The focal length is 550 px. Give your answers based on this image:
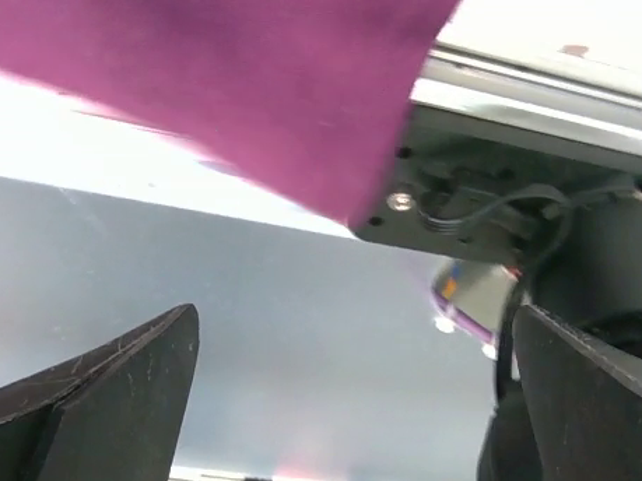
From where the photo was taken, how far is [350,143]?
0.675ft

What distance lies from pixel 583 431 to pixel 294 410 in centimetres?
36.0

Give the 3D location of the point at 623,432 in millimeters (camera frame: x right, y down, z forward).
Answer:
(49, 31, 85)

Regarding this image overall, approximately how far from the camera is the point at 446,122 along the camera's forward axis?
0.196m

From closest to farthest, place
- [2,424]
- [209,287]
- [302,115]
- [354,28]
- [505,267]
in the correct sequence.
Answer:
[2,424] < [354,28] < [302,115] < [505,267] < [209,287]

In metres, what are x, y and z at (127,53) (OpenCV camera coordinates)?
(-0.063, -0.061, 0.186)

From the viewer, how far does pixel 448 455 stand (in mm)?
506

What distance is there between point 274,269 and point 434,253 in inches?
3.17

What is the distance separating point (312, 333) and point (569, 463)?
9.28 inches

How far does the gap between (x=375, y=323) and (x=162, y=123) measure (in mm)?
171

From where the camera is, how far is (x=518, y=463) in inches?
5.83

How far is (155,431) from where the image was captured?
0.395 ft

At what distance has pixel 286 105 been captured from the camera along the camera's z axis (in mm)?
196

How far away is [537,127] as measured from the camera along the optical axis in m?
0.195

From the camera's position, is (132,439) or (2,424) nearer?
(2,424)

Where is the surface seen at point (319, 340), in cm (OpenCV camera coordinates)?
(-0.1, 6.2, 34.2)

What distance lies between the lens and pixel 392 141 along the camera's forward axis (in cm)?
20.3

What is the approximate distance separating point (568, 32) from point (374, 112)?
0.068 meters

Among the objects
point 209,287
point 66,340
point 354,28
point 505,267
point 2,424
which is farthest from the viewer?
point 66,340

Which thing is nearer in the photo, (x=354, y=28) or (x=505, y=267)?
(x=354, y=28)

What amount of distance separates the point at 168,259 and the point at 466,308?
0.510 ft

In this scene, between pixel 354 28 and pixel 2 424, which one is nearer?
pixel 2 424

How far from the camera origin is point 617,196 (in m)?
0.200
